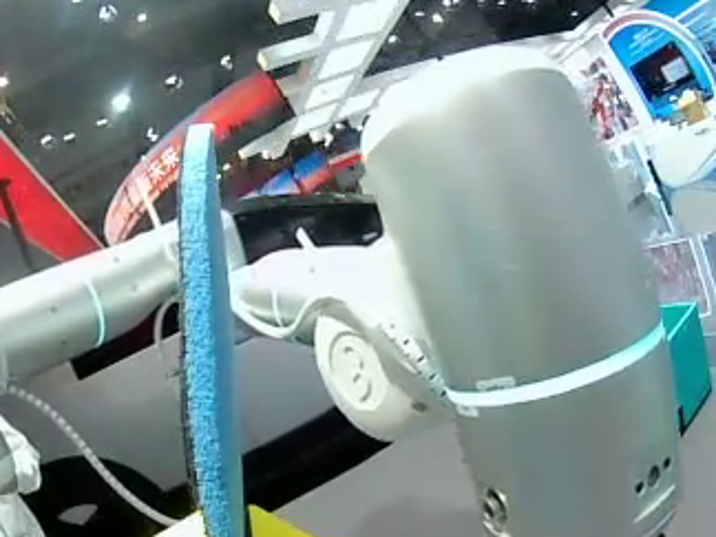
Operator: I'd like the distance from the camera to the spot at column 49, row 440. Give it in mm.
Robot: I'd say 2051 mm.
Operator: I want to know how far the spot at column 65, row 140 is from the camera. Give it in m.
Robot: Approximately 5.479 m.
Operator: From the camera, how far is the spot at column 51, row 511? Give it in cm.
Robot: I'd estimate 196.5 cm.
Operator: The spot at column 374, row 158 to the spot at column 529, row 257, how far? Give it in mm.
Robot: Straight line: 65 mm.
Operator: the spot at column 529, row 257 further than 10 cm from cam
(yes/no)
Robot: Yes
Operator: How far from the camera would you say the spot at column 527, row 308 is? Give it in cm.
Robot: Its depth is about 14.2 cm.
